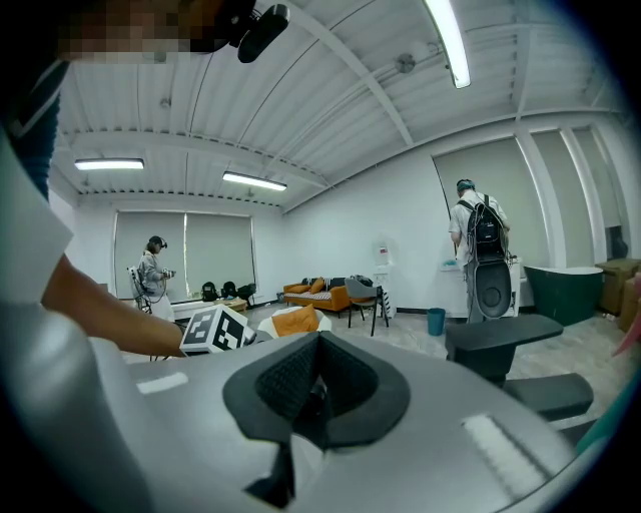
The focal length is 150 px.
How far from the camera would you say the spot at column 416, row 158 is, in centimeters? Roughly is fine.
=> 212 cm
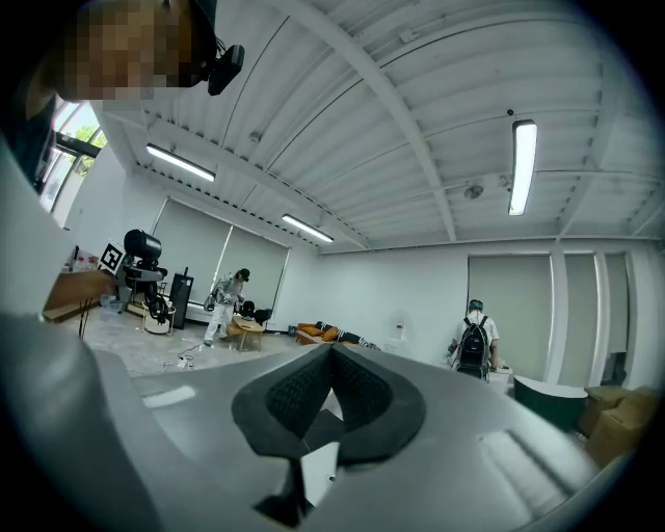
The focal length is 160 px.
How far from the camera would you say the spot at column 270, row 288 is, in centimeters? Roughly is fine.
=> 447 cm
